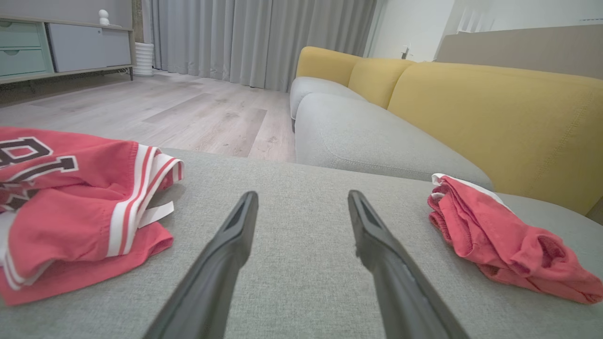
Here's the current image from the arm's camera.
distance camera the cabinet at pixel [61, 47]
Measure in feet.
~4.9 feet.

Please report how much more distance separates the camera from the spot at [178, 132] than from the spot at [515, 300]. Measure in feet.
~3.9 feet.

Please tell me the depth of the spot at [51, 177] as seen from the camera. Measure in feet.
~0.5 feet.

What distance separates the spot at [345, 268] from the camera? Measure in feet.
~0.7 feet.

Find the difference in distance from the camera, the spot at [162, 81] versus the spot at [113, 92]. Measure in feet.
~2.4 feet.

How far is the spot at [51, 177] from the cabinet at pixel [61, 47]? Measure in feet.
~7.2 feet.

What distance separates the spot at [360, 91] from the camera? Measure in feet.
~7.2 feet.

